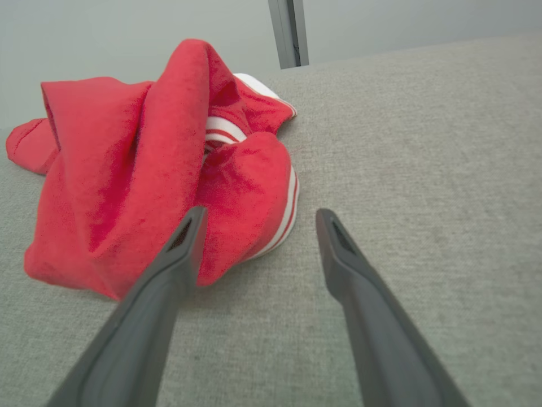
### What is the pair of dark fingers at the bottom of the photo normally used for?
They are normally used for grasping and holding objects.

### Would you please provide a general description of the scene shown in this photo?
A crumpled red piece of fabric with white striped trim lies on a grey, textured surface. Two dark gripper fingers extend into the view from the bottom edge. A pale, plain background with a narrow vertical metallic strip is visible at the top.

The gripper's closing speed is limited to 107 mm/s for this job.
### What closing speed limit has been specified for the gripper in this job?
The gripper's closing speed is limited to 107 mm/s.

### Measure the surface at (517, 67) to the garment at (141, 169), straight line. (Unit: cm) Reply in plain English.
Around 29.5 cm, point to point.

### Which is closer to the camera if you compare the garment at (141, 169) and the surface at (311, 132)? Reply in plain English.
The garment at (141, 169) sits closer.

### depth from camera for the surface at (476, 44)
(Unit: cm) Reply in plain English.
27.5 cm.

